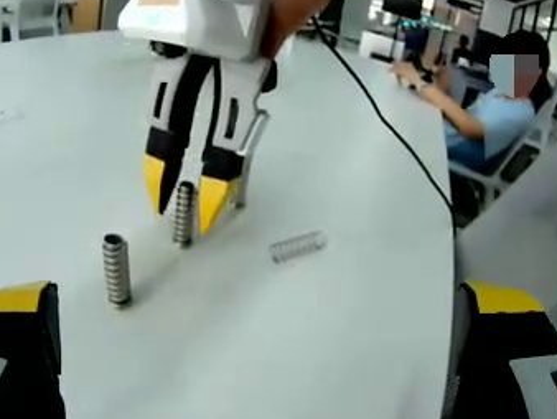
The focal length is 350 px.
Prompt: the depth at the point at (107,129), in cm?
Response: 42.2 centimeters

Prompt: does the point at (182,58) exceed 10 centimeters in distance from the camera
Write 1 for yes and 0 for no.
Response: 1

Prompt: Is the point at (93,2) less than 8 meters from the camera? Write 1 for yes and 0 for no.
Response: 1

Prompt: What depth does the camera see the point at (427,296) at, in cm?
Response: 29.0 centimeters

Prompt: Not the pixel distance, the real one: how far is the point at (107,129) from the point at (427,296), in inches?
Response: 16.8 inches

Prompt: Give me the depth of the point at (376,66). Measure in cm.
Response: 141.0 centimeters

